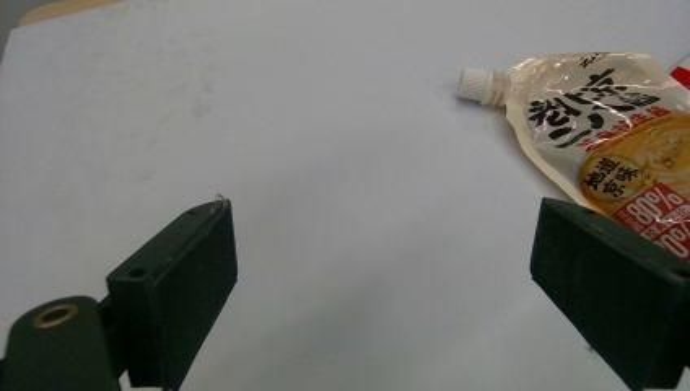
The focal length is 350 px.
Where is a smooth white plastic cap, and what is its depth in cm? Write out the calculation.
Position in the image: (476, 87)
Edges: (459, 80), (492, 88)
Size in the image = sqrt((492 - 459)**2 + (88 - 80)**2) = 34 px
Actual size ~ 1.9 cm
Distance = focal length * actual size / size in the image = 350 * 1.9 / 34 = 19.6 cm
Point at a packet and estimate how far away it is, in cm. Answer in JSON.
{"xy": [598, 105], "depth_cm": 19.0}
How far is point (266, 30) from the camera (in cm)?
27.3
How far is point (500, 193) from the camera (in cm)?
17.5
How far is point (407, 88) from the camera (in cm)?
22.4
